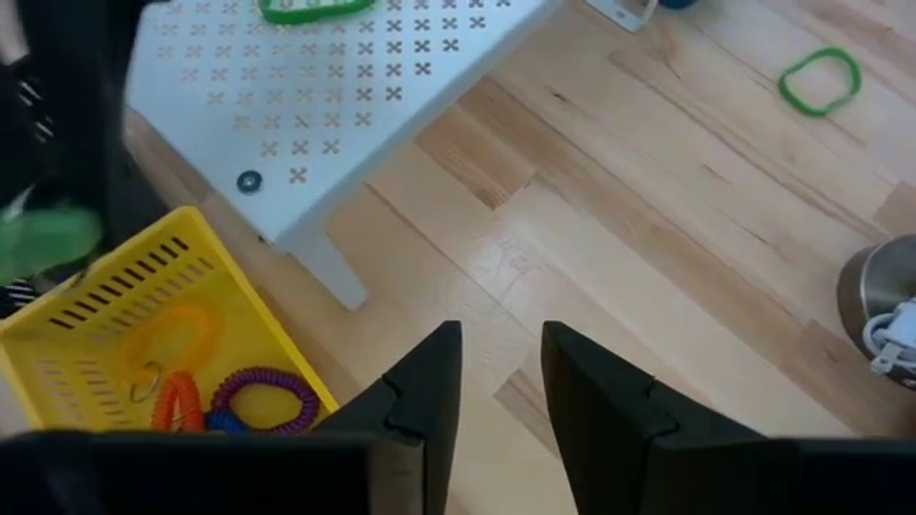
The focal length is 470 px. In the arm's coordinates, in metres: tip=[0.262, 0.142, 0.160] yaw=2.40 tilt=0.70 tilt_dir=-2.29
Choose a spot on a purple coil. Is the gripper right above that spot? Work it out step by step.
Purple coil: pixel (268, 376)
Where the gripper would land: (481, 390)
Offset right in the image ≈ -0.124 m
Offset up in the image ≈ 0.008 m
Image right, in the arm's axes = (cos(yaw), sin(yaw)) = (cos(2.40), sin(2.40)) = (-0.737, 0.675)
Image up, in the arm's axes = (-sin(yaw), cos(yaw)) = (-0.675, -0.737)
Move = offset right × image right + offset up × image up = -0.124 × (-0.737, 0.675) + 0.008 × (-0.675, -0.737) = (0.086, -0.090) m
Target = tip + move = (0.262, 0.142) + (0.086, -0.090) = (0.348, 0.052) m
Length of the move = √(0.086² + (-0.090)²) = 0.124 m
Lined up (within 0.02 m)? 0.124 ≥ 0.02, so no
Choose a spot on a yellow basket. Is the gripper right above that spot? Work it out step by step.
Yellow basket: pixel (65, 335)
Where the gripper would land: (481, 390)
Offset right in the image ≈ -0.227 m
Offset up in the image ≈ 0.026 m
Image right, in the arm's axes = (cos(yaw), sin(yaw)) = (cos(2.40), sin(2.40)) = (-0.737, 0.675)
Image up, in the arm's axes = (-sin(yaw), cos(yaw)) = (-0.675, -0.737)
Move = offset right × image right + offset up × image up = -0.227 × (-0.737, 0.675) + 0.026 × (-0.675, -0.737) = (0.150, -0.172) m
Target = tip + move = (0.262, 0.142) + (0.150, -0.172) = (0.412, -0.030) m
Length of the move = √(0.150² + (-0.172)²) = 0.228 m
Lined up (within 0.02 m)? 0.228 ≥ 0.02, so no
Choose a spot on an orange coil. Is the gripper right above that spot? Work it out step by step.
Orange coil: pixel (179, 392)
Where the gripper would land: (481, 390)
Offset right in the image ≈ -0.164 m
Offset up in the image ≈ -0.003 m
Image right, in the arm's axes = (cos(yaw), sin(yaw)) = (cos(2.40), sin(2.40)) = (-0.737, 0.675)
Image up, in the arm's axes = (-sin(yaw), cos(yaw)) = (-0.675, -0.737)
Move = offset right × image right + offset up × image up = -0.164 × (-0.737, 0.675) + (-0.003) × (-0.675, -0.737) = (0.123, -0.108) m
Target = tip + move = (0.262, 0.142) + (0.123, -0.108) = (0.385, 0.034) m
Length of the move = √(0.123² + (-0.108)²) = 0.164 m
Lined up (within 0.02 m)? 0.164 ≥ 0.02, so no
